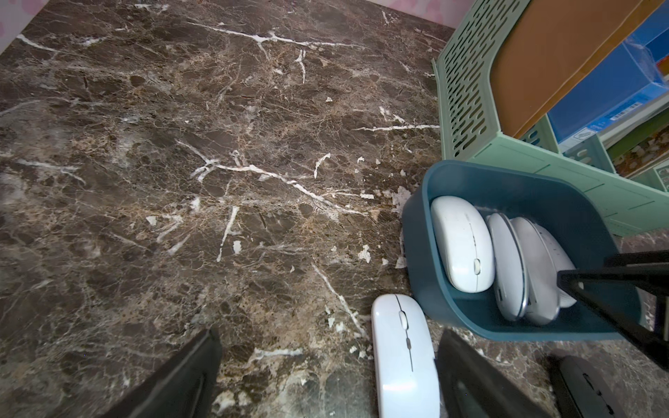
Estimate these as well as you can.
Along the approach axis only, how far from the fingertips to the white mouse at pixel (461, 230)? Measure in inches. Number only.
6
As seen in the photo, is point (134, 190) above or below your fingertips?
above
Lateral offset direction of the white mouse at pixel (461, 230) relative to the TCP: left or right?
right
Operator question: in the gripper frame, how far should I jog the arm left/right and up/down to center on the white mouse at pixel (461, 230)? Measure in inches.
right by 6; down by 2
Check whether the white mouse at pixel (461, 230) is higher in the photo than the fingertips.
yes
